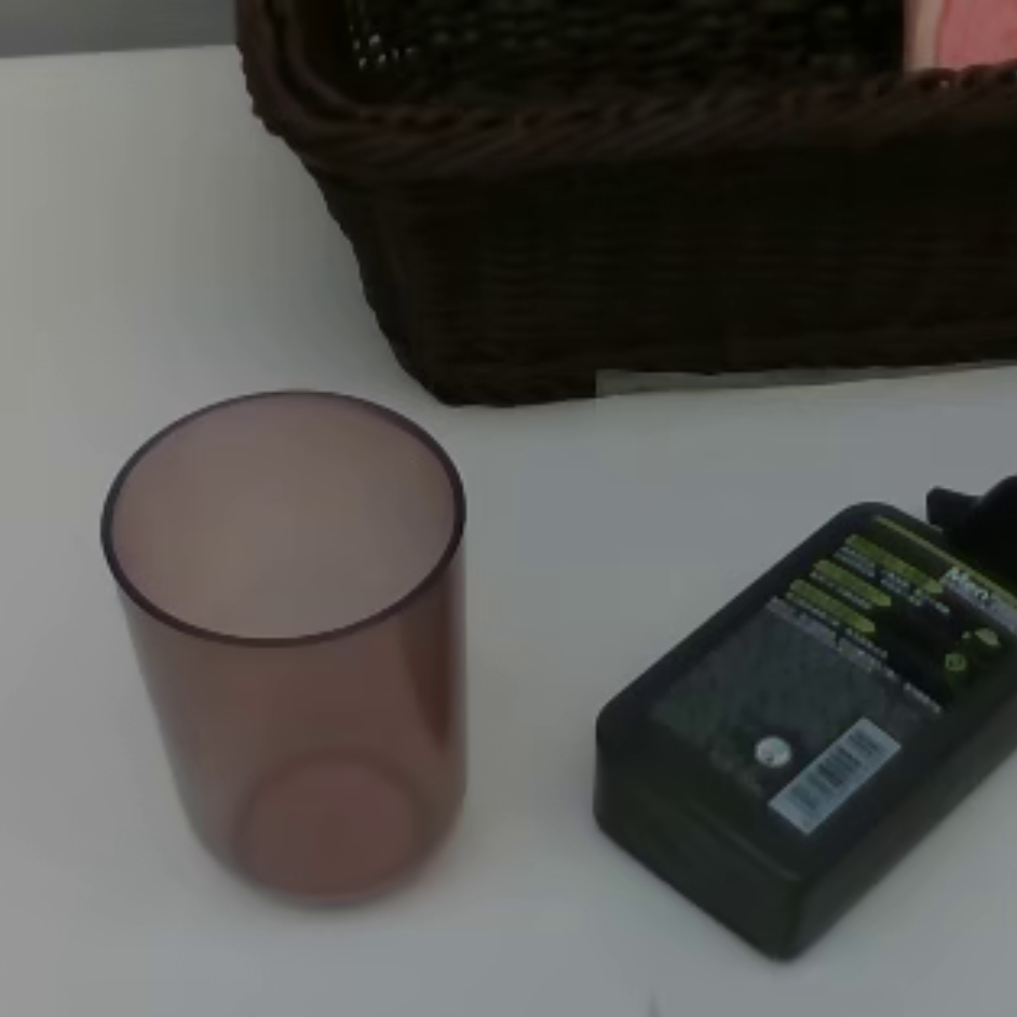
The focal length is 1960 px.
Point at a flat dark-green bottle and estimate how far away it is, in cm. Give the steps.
Position in the image: (843, 714)
Opposite edges: (754, 579), (963, 796)
Size in pixels = √((963 - 754)² + (796 - 579)²) = 301 px
Physical size ≈ 7.0 cm
Depth = focal length × physical size / size in pixels = 1960 × 7.0 / 301 = 45.6 cm
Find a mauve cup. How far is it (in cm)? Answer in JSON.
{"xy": [289, 642], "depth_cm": 35.9}
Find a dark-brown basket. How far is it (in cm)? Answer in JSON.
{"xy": [830, 228], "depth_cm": 49.8}
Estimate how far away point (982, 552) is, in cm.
47.8
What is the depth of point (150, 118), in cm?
61.8
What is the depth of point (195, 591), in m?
0.41
